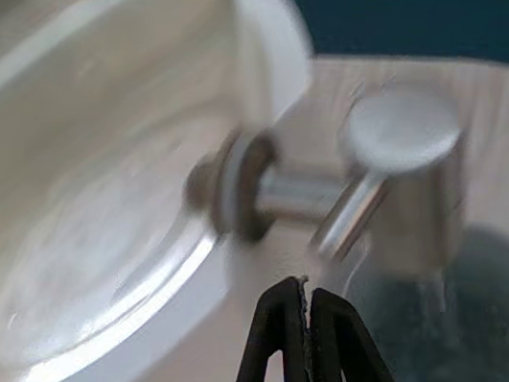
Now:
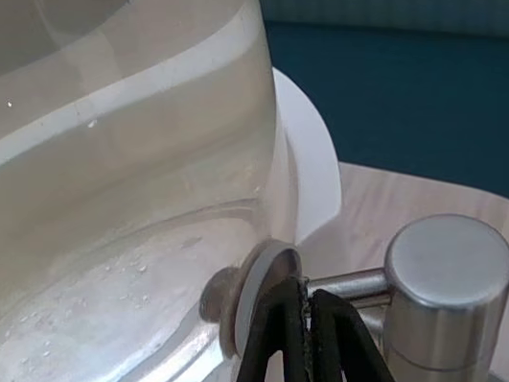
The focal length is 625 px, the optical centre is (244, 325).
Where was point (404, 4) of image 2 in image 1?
out of view
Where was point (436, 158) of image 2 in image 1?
[434, 42]
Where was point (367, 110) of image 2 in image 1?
[357, 3]
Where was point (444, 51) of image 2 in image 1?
out of view
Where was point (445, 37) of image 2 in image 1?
out of view
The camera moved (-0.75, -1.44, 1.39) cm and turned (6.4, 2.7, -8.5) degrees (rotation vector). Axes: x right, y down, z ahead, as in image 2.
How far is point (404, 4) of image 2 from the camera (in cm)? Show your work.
Match in image 1: out of view, so can't triangulate
Depth ≈ 109.4 cm
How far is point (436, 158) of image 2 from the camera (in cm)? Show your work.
Match in image 1: (434, 42)
Lens distortion: small
Without the rotation = (434, 42) rotated by (-6.4, -2.7, 8.5) degrees = (428, 152)
Parallax in x = 428 - 436 = -8 px, too small to triangulate
Depth ≈ 95.0 cm
